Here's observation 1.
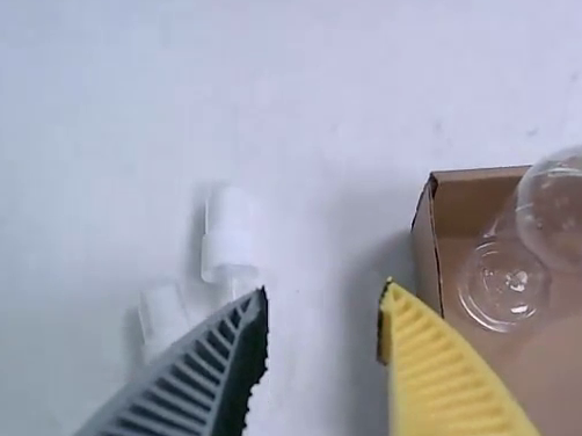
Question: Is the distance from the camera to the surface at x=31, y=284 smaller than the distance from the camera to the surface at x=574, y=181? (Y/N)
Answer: N

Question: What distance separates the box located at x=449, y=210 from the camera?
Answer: about 20.3 centimeters

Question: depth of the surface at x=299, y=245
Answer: about 22.7 centimeters

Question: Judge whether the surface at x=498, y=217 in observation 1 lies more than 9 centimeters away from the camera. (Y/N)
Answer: Y

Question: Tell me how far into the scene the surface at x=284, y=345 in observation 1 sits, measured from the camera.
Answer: about 21.2 centimeters

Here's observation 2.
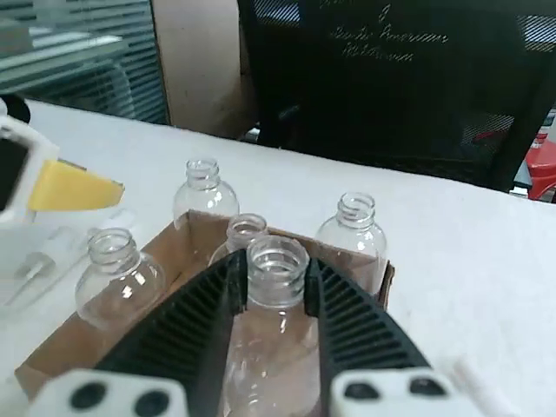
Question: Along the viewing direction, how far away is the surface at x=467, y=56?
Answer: about 50.9 centimeters

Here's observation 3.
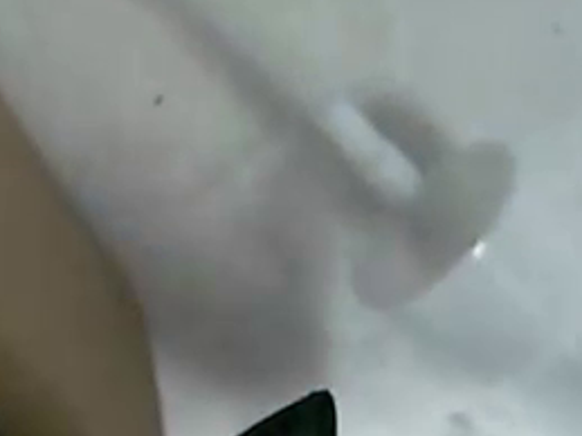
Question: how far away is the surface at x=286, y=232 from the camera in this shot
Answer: about 13.3 centimeters

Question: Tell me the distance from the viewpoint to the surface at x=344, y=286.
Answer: about 13.7 centimeters

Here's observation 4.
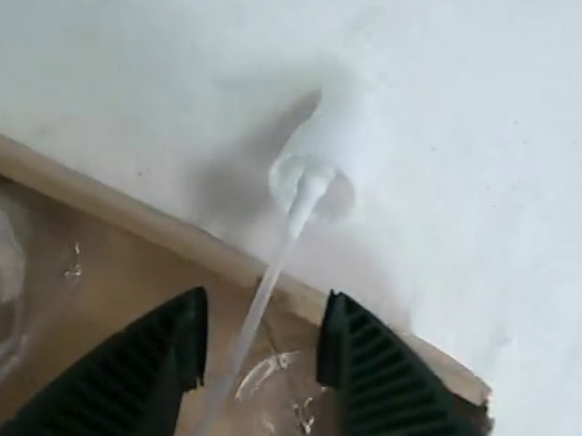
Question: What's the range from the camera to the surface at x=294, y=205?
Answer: about 17.3 centimeters

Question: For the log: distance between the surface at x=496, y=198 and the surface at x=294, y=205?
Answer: about 7.3 centimeters

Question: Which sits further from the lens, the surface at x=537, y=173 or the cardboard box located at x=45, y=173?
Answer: the surface at x=537, y=173

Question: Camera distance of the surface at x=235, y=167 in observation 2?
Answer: about 51.0 centimeters

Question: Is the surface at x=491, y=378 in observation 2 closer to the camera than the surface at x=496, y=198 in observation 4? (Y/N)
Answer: N

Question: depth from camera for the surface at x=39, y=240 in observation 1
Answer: about 23.1 centimeters

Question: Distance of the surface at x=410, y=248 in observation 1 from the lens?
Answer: about 22.5 centimeters

